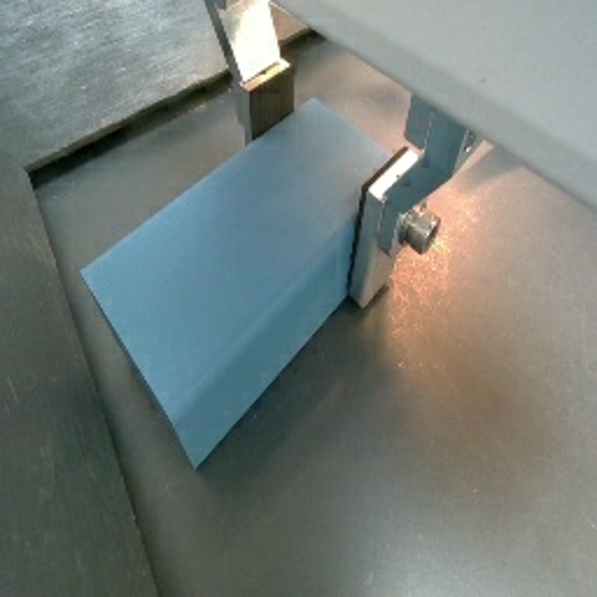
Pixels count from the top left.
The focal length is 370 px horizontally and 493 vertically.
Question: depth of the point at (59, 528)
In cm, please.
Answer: about 8.4 cm

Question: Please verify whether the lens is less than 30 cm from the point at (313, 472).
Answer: yep

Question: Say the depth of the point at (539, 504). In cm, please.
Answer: about 10.1 cm

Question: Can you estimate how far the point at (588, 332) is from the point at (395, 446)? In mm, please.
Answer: about 80 mm

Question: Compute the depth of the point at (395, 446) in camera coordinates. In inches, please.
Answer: about 4.4 in

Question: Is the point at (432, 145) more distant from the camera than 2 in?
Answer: yep

